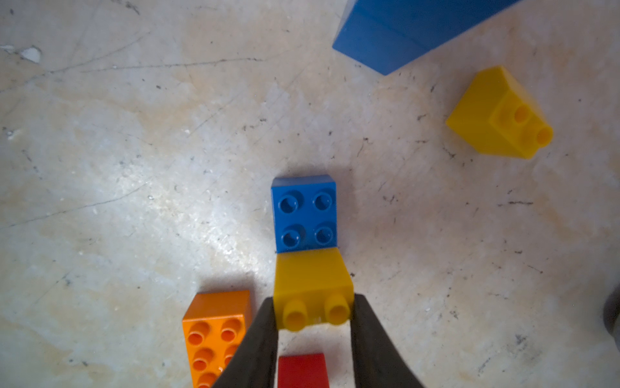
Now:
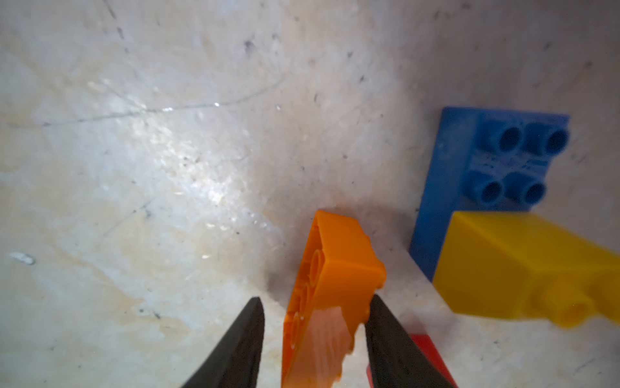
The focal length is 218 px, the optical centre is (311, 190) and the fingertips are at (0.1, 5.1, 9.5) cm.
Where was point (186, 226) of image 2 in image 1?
[98, 287]
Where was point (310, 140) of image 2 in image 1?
[178, 215]
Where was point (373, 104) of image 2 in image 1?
[218, 185]
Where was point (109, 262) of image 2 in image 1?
[41, 323]
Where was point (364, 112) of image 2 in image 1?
[213, 191]
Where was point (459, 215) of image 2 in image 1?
[278, 256]
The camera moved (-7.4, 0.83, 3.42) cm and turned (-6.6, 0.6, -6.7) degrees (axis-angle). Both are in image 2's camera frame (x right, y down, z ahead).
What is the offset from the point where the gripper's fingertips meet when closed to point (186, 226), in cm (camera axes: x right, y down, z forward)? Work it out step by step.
Same point in image 1: (98, 287)
Lens distortion: small
Without the rotation = (98, 287) rotated by (6.6, -0.6, 6.7) degrees = (93, 235)
Shift in x = 93 - 186 = -93 px
Pixels from centre = 93 - 311 = -218 px
Depth = (focal length * move right - pixels from centre * move ahead) / shift = (218 * (-7.4) - (-218) * 3.42) / (-93) = (-1613.2 - (-745.56)) / (-93) = -867.64 / (-93) = 9.3 cm
Right of the camera: about -5.4 cm
Down from the camera: about 1.4 cm
Offset = (right, down, depth) - fingertips = (-5.4, 1.4, 9.3) - (0.1, 5.1, 9.5) = (-5.5, -3.7, -0.2) cm
Between the fingers? no
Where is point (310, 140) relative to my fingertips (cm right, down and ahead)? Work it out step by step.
Same point in image 1: (178, 215)
Lens distortion: small
Without the rotation = (178, 215) rotated by (6.6, -0.6, 6.7) degrees = (175, 174)
Shift in x = 175 - 310 = -135 px
Pixels from centre = 175 - 311 = -136 px
Depth = (focal length * move right - pixels from centre * move ahead) / shift = (218 * (-7.4) - (-136) * 3.42) / (-135) = (-1613.2 - (-465.12)) / (-135) = -1148.08 / (-135) = 8.5 cm
Right of the camera: about -0.1 cm
Down from the camera: about -1.8 cm
Offset = (right, down, depth) - fingertips = (-0.1, -1.8, 8.5) - (0.1, 5.1, 9.5) = (-0.2, -6.9, -1.0) cm
Between the fingers? no
